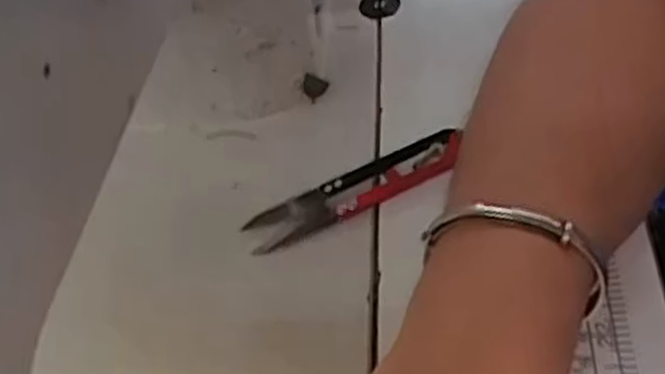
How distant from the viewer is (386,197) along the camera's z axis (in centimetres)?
33.2

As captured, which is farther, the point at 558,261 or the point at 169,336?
the point at 169,336

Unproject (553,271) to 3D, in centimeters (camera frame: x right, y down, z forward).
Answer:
(6.9, 2.7, 23.7)

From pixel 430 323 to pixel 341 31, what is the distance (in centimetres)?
22.3

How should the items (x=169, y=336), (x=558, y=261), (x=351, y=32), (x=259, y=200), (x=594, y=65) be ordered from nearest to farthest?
(x=558, y=261) → (x=594, y=65) → (x=169, y=336) → (x=259, y=200) → (x=351, y=32)

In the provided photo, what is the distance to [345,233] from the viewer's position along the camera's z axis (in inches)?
12.74

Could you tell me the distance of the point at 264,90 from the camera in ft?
1.176

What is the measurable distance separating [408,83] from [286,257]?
107 mm

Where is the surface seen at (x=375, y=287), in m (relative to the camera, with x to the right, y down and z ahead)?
(0.017, 0.041, 0.309)

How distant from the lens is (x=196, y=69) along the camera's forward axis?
0.347 meters

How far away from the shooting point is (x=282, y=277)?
1.032ft

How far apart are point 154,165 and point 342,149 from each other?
3.59 inches

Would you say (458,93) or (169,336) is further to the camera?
(458,93)

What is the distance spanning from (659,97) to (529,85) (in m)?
0.047

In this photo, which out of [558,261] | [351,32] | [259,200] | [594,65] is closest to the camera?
[558,261]

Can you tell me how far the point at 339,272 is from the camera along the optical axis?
12.32 inches

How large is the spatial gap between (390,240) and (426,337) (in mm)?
95

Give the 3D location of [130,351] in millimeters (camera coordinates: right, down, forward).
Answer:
(-82, 66, 308)

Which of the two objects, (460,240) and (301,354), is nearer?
(460,240)

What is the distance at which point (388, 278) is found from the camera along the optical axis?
31.2cm

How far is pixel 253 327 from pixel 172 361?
3.5 cm

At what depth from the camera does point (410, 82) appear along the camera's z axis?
0.364 meters

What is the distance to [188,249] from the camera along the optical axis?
1.107 ft
